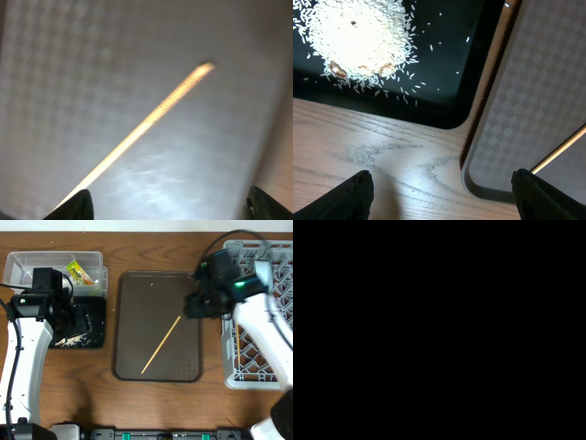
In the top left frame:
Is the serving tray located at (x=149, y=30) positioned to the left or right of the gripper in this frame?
Left.
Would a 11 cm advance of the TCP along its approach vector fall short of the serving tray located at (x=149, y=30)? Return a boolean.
True
